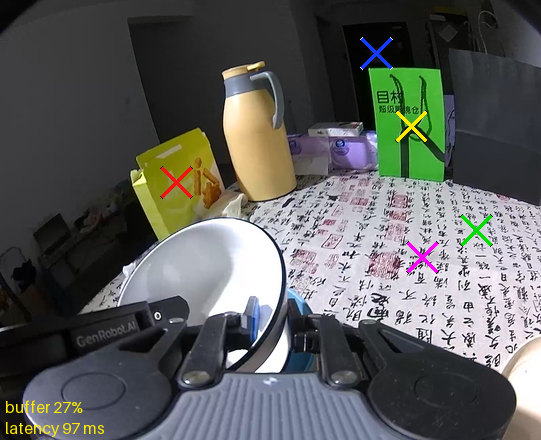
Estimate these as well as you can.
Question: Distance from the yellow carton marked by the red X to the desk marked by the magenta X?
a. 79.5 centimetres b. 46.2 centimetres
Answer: b

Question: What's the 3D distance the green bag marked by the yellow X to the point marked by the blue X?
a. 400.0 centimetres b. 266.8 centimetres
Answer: a

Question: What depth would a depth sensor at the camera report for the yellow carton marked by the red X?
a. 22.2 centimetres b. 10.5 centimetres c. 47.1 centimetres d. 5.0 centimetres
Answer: c

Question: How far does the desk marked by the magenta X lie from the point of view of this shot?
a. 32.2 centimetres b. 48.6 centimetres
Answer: a

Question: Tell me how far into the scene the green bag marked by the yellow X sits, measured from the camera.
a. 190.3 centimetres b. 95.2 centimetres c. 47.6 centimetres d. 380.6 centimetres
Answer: c

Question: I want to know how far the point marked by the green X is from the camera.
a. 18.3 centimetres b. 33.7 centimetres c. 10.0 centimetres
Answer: b

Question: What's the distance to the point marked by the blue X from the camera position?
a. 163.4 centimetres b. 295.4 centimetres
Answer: b

